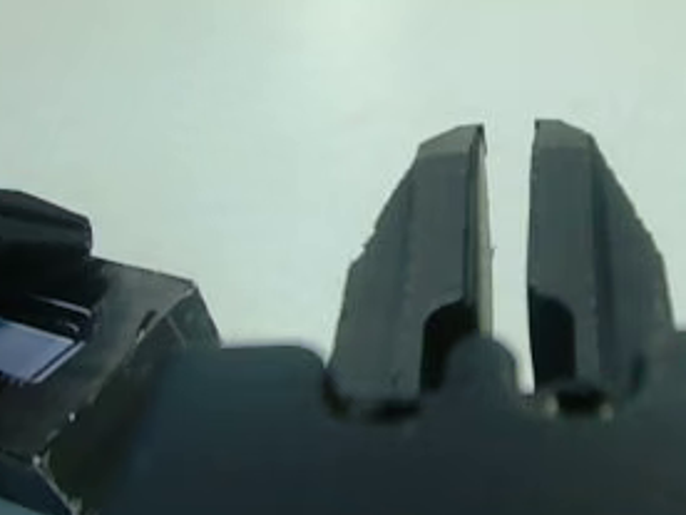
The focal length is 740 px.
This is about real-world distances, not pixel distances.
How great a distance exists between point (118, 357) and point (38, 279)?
0.119 ft

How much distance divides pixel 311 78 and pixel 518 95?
106 millimetres

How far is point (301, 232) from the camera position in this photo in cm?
27.3

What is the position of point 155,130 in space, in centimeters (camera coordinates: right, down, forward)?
(-8.2, -5.7, 34.9)

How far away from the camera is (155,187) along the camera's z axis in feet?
1.015

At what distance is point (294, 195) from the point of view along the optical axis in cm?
29.2

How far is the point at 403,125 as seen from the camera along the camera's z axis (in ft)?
1.066

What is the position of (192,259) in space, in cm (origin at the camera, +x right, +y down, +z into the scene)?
(-5.0, 0.0, 26.9)

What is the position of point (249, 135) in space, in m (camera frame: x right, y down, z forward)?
(-0.040, -0.054, 0.334)

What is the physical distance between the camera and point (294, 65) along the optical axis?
15.30 inches

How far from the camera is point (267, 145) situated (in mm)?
326

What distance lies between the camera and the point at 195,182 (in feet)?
1.009

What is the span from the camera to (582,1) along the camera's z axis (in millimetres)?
420

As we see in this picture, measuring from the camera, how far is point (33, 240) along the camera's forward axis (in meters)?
0.208
